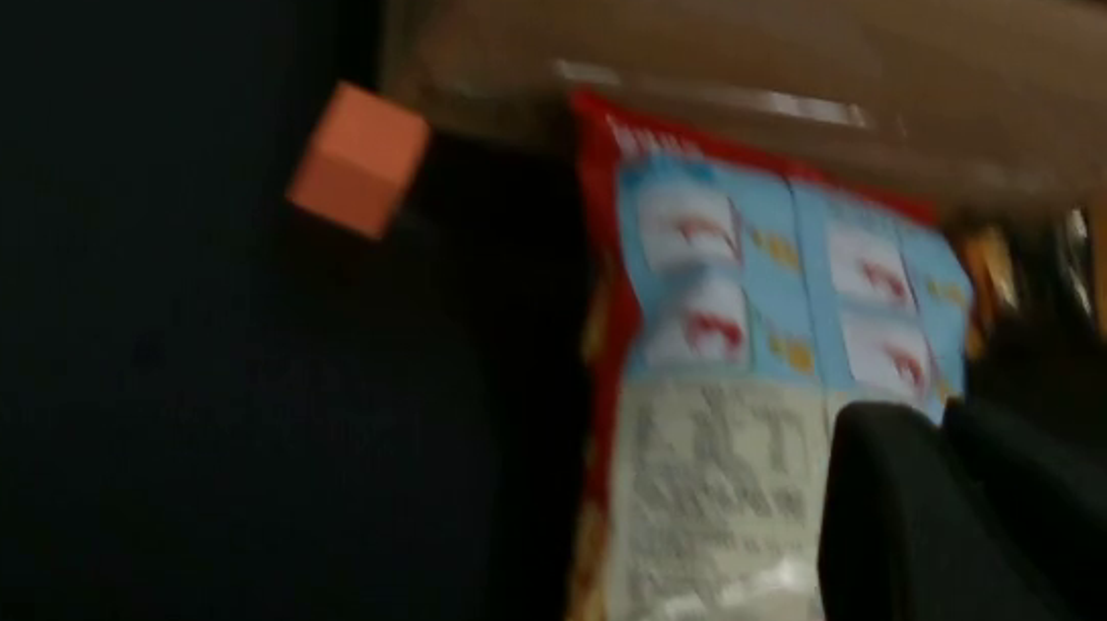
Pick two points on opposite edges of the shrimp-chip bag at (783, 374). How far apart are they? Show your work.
Real size ≈ 13.0 cm
Edges: (587, 370), (965, 379)
Size in the image = √((965 − 587)² + (379 − 370)²) = 378 px
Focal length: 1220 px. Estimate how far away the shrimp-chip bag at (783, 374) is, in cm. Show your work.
Distance = focal length × real size / size in the image = 1220 × 13.0 / 378 = 42.0 cm
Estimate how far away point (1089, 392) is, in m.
0.561
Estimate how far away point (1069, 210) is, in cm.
53.4
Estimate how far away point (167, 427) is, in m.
0.393
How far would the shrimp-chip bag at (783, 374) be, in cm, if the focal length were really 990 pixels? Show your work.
Distance = focal length × real size / size in the image = 990 × 13.0 / 378 = 34.0 cm
